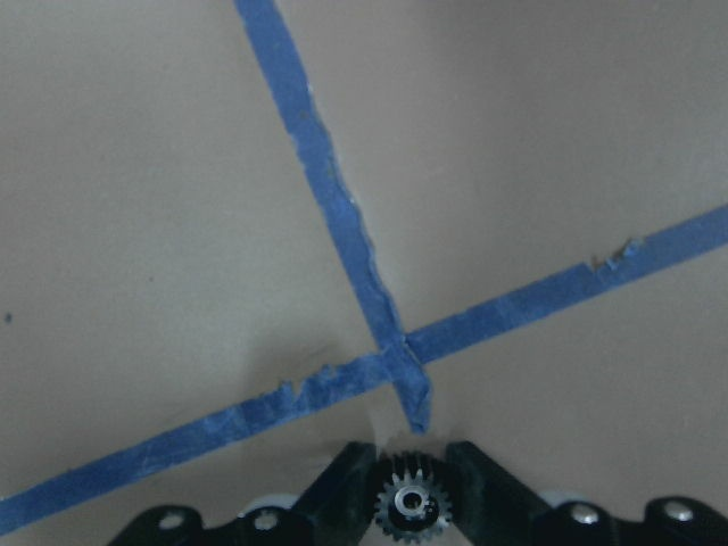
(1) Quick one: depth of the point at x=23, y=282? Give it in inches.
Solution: about 5.6 inches
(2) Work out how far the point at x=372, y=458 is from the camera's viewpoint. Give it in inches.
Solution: about 5.7 inches
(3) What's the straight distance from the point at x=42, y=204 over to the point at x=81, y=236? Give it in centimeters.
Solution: about 1.3 centimeters
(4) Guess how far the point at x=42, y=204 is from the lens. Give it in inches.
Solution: about 5.4 inches
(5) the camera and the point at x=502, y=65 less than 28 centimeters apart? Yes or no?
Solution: yes
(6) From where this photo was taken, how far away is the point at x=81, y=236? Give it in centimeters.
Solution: about 13.9 centimeters
